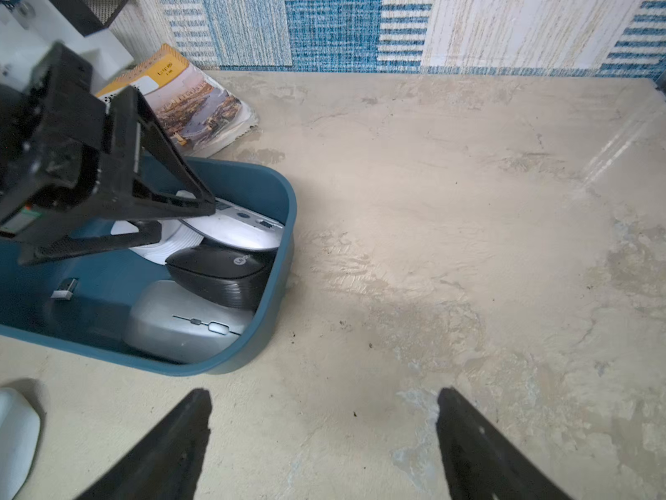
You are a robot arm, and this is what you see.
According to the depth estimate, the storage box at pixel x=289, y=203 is 23 centimeters from the camera.
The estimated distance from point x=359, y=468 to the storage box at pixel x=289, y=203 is 19 centimeters.
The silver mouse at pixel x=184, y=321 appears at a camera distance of 22 centimeters.
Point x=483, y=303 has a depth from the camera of 25 centimeters.
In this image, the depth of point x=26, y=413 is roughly 20 centimeters.
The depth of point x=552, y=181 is 31 centimeters.
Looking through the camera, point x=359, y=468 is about 19 centimeters away.
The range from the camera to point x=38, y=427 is 20 centimeters.
